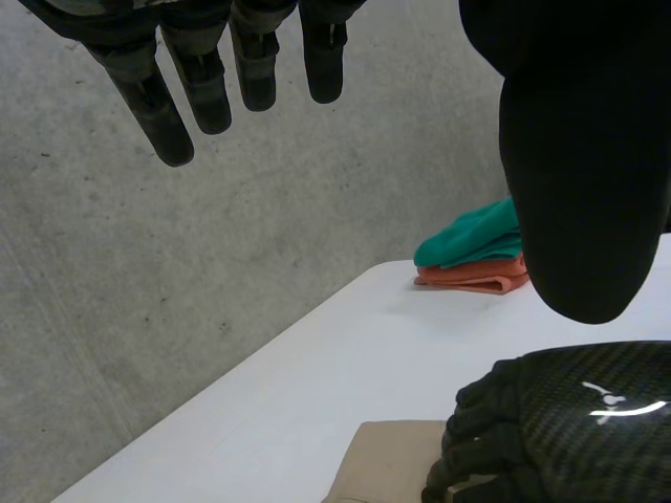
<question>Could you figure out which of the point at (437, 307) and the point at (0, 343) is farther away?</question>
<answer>the point at (437, 307)</answer>
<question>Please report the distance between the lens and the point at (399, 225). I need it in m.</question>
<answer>about 1.130 meters</answer>
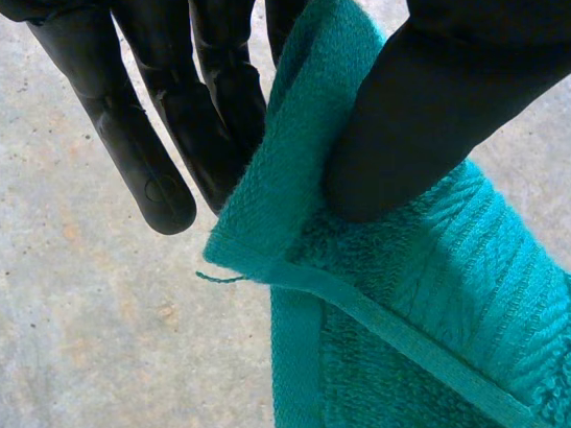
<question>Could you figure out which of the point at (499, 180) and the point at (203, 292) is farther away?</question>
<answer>the point at (499, 180)</answer>
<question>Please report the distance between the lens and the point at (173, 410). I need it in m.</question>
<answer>about 0.634 meters</answer>
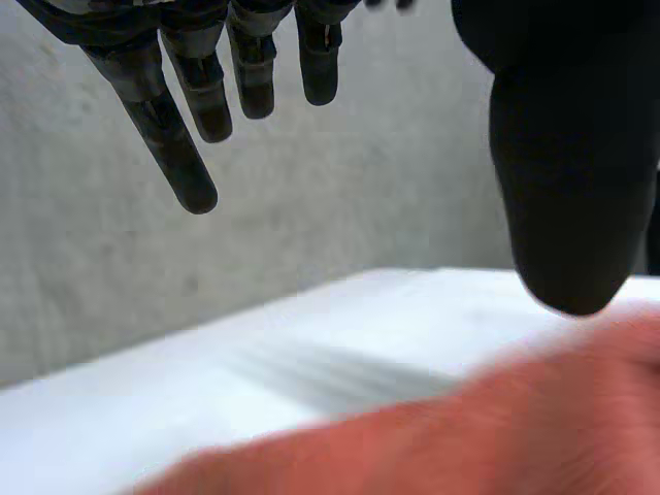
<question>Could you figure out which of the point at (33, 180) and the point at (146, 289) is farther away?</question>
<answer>the point at (146, 289)</answer>
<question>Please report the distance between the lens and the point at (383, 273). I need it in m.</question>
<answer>about 0.863 meters</answer>
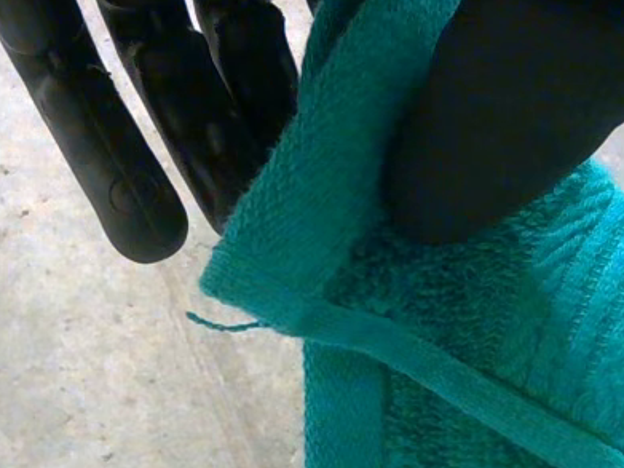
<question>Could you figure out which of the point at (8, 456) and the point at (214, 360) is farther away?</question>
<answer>the point at (214, 360)</answer>
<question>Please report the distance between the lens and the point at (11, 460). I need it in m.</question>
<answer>about 0.643 meters</answer>
